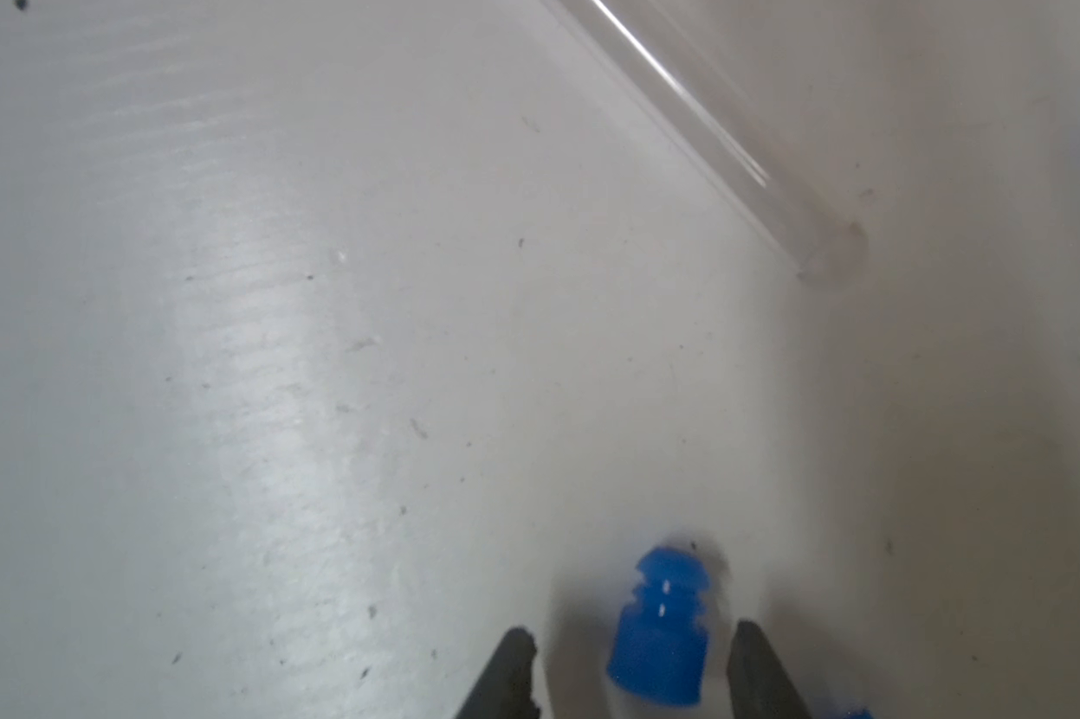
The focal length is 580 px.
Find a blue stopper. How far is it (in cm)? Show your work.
Position in the image: (661, 644)
Opposite edges: (620, 615), (706, 636)
Size in pixels = √((706 − 620)² + (636 − 615)²) = 89 px
Real size ≈ 1.5 cm
Depth = focal length × real size ÷ size in pixels = 580 × 1.5 ÷ 89 = 9.8 cm
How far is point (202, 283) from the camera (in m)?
0.11
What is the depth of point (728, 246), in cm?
11.6
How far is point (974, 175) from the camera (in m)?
0.12
